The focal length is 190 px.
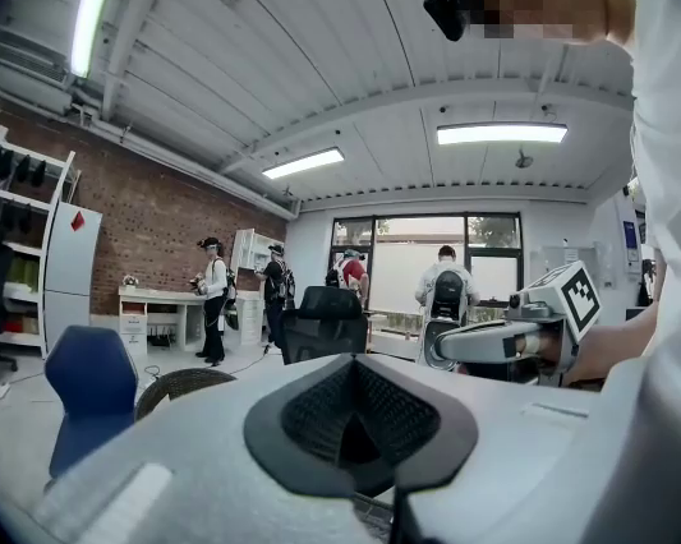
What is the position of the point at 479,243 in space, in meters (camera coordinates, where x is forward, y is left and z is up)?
(2.736, -2.309, 0.459)

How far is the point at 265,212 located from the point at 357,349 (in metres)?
3.68

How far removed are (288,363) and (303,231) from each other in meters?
3.65

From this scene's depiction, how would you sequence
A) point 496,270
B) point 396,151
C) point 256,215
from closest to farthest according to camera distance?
1. point 396,151
2. point 496,270
3. point 256,215

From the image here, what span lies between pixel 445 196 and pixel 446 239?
74.3cm

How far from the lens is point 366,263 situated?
3.68 metres

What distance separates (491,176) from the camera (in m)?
2.19

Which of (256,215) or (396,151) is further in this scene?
(256,215)

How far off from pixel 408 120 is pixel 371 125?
0.41 meters

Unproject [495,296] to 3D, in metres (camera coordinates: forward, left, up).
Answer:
(2.532, -2.433, -0.426)

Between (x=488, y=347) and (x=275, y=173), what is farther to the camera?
(x=275, y=173)

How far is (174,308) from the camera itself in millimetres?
2384

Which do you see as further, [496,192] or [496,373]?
[496,192]

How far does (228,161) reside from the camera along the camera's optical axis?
2523 mm

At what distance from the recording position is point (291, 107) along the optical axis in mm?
1605

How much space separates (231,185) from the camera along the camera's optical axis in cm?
272.3

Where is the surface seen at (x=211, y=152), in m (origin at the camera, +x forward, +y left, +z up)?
(2.356, 2.007, 1.799)

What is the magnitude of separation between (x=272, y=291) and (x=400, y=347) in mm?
2139

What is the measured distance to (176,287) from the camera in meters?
2.47

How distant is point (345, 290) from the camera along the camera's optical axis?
1.06 metres

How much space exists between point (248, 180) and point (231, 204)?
0.57 meters

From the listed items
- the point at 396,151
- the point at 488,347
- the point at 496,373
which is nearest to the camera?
the point at 488,347

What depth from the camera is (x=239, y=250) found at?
314.1cm
